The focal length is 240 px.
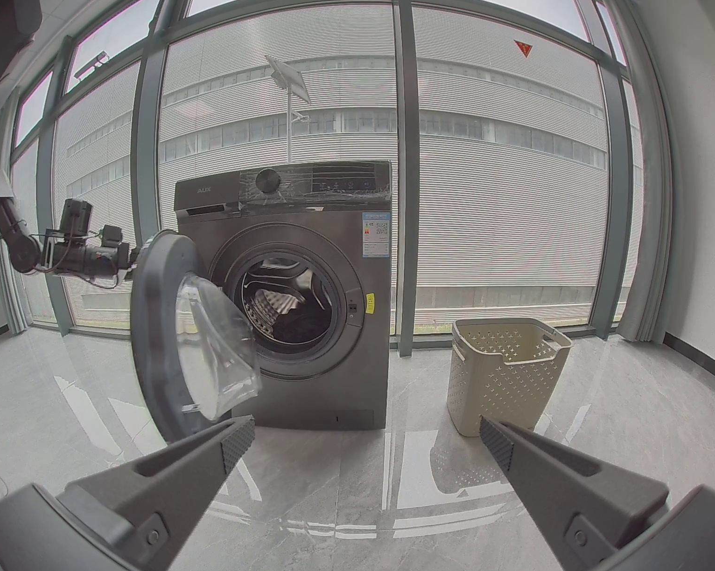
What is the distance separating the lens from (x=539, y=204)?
1146 millimetres

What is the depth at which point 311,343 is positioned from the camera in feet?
2.244

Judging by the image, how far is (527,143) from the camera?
1.054 meters

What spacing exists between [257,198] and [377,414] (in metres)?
0.721

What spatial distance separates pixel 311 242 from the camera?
0.589m

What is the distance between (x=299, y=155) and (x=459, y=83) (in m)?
0.908

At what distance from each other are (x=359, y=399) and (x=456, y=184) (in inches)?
42.57

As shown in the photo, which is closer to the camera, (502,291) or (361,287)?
(361,287)

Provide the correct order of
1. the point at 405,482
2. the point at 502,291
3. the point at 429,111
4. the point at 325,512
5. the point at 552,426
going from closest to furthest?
the point at 325,512 < the point at 405,482 < the point at 552,426 < the point at 429,111 < the point at 502,291

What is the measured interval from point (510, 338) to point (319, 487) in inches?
33.12

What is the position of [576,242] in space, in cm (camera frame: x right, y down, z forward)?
(138.4, -29.3, 120.0)

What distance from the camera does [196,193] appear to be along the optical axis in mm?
549

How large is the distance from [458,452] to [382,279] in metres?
0.605

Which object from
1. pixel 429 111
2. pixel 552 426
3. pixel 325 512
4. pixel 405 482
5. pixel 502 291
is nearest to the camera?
pixel 325 512

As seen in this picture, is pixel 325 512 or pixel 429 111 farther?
pixel 429 111

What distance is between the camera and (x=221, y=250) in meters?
0.594

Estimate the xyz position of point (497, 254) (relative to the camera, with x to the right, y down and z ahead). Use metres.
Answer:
(0.770, -0.177, 1.226)

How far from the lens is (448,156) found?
1.090 m

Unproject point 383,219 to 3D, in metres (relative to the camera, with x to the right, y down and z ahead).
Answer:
(0.061, -0.159, 0.570)

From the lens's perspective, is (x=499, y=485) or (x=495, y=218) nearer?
(x=499, y=485)

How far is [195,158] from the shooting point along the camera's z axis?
3.674 feet

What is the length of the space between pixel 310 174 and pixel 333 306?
33.6cm

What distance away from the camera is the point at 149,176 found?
1.078 meters
